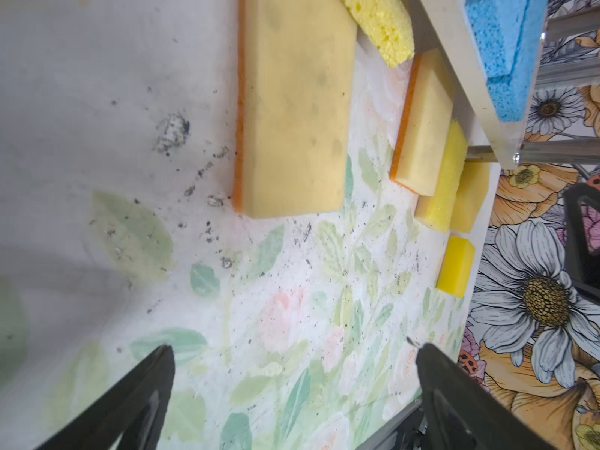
> If only the left half of the picture were kept, would the small yellow block at (452, 283) be cropped out?
Yes.
> To narrow the gap between the pale yellow sponge at (382, 17) and the light blue sponge at (509, 86) by nudging only the light blue sponge at (509, 86), which side of the light blue sponge at (509, 86) do you touch, right or left, in the camera's view?
Right.
> Which way should the camera turn, left or right, for the light blue sponge at (509, 86) to leave the frame before whatever is at the centre of the current view does?
Left.
